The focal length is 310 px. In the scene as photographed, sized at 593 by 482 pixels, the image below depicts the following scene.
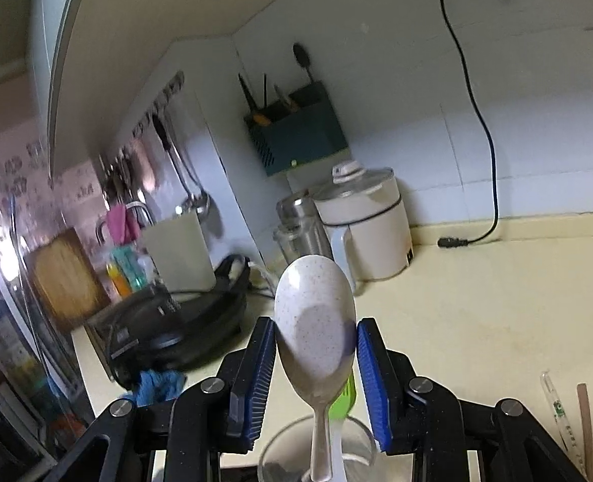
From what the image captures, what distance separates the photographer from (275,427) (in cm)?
33.2

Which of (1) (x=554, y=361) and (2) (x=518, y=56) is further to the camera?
(2) (x=518, y=56)

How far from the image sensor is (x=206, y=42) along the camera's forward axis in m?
0.67

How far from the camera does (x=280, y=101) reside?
649 mm

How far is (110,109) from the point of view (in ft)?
2.73

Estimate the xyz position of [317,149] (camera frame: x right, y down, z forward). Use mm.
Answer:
(43, -194, 642)

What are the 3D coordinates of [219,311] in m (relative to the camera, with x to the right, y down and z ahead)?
(-0.141, 0.126, 0.540)

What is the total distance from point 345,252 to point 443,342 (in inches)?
9.16

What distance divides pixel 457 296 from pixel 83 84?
0.94 metres

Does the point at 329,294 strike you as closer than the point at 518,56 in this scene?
Yes

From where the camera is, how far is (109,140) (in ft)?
3.75

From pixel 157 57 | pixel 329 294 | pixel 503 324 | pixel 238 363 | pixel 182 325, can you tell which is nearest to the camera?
pixel 238 363

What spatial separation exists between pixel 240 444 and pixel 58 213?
61.57 inches

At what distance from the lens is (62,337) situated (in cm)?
109.1

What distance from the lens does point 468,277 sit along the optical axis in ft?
1.54

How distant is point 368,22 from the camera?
499 mm

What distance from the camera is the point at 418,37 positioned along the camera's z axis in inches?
17.94

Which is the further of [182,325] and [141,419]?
[182,325]

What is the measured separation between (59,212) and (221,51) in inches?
42.69

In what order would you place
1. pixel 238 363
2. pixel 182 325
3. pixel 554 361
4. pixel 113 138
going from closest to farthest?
pixel 238 363 < pixel 554 361 < pixel 182 325 < pixel 113 138

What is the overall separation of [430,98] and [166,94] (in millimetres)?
654

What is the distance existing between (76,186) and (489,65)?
1.61 m

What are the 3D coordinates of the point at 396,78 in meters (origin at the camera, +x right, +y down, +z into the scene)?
(0.191, -0.319, 0.526)
